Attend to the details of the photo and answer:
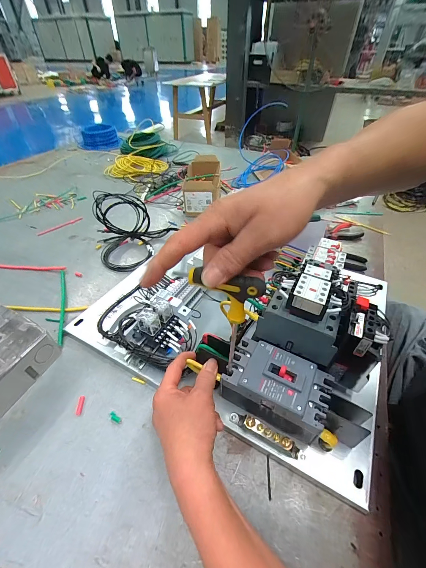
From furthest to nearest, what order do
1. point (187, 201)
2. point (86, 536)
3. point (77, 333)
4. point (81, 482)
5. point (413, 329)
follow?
1. point (187, 201)
2. point (413, 329)
3. point (77, 333)
4. point (81, 482)
5. point (86, 536)

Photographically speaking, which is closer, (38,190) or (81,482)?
(81,482)

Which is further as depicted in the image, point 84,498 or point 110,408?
point 110,408

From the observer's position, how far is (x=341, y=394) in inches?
14.92

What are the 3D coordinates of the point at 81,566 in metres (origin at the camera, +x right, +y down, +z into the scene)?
(-0.136, 0.291, 0.265)

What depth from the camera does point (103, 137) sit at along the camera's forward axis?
1277mm

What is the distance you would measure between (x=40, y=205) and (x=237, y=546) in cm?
97.4

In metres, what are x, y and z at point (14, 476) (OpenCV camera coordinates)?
(-0.245, 0.238, 0.318)

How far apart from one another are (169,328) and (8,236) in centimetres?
58.7

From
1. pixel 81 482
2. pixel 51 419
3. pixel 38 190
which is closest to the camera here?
pixel 81 482

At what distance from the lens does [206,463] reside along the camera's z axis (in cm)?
25.1

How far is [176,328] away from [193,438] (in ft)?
0.632

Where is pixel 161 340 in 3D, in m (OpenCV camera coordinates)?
(-0.083, 0.091, 0.412)

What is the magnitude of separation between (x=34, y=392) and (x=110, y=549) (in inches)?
9.21

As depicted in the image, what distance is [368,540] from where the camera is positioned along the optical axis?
275 mm

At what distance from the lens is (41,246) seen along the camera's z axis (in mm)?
655

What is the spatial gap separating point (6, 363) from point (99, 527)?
24.5cm

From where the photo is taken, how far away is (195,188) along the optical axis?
72.2cm

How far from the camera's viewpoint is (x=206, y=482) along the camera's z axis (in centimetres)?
23.7

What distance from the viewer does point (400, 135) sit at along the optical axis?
271 millimetres

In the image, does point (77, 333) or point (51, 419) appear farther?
point (77, 333)

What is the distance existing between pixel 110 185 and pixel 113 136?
0.525 m

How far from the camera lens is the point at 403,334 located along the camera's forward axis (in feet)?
1.711
